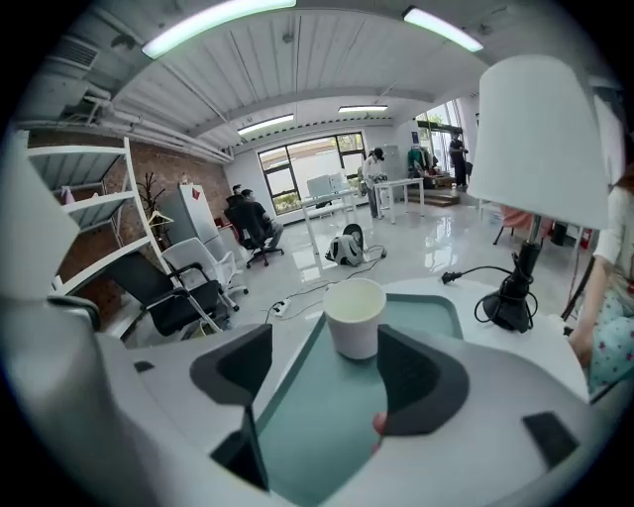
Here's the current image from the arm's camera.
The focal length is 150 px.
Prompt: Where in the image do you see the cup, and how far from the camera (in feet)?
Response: (355, 315), 0.5 ft

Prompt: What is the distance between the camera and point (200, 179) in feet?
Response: Roughly 8.6 ft.

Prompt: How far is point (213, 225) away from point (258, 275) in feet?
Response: That's roughly 3.6 ft.

